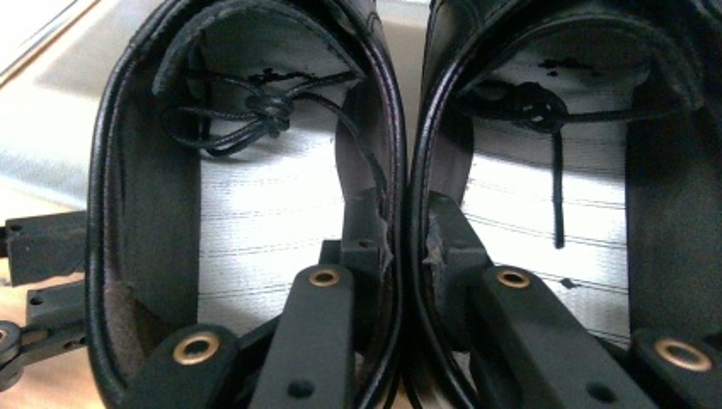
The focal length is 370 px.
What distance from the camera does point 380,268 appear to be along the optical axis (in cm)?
7.8

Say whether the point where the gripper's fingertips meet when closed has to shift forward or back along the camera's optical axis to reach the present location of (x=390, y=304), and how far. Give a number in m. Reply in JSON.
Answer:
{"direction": "back", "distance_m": 0.032}

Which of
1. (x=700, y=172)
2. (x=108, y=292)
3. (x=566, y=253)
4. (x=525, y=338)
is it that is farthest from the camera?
(x=566, y=253)

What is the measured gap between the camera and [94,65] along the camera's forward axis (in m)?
0.286

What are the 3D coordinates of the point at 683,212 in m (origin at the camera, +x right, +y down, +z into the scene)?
(0.119, 0.003, 0.135)

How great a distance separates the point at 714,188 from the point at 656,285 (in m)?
0.042

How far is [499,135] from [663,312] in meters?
0.098

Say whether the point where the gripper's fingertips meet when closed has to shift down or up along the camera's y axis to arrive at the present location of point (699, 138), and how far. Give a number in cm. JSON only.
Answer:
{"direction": "up", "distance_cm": 2.9}

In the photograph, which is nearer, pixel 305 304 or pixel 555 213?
pixel 305 304

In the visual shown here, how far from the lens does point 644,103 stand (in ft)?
0.518

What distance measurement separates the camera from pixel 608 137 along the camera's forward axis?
0.177 m

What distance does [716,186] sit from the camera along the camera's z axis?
0.120 m

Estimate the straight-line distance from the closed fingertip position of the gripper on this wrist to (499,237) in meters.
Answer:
0.081

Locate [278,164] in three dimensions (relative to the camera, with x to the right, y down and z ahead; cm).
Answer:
(-4.2, -2.0, 19.0)

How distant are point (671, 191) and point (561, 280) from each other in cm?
5.4

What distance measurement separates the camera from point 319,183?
18.6cm

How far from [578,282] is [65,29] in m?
0.418

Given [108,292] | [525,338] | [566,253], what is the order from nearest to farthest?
[525,338], [108,292], [566,253]

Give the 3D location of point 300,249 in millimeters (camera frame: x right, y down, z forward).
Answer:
(-28, 22, 176)

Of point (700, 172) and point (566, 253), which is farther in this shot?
point (566, 253)

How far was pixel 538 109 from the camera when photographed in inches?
6.39

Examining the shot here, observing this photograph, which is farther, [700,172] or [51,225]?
[700,172]

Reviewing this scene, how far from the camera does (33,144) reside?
246 millimetres

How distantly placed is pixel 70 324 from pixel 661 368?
11.9cm

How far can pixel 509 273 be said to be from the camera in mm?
71

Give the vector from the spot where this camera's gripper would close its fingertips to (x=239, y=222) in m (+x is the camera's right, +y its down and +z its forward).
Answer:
(-0.069, 0.002, 0.071)

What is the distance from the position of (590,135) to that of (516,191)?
0.152ft
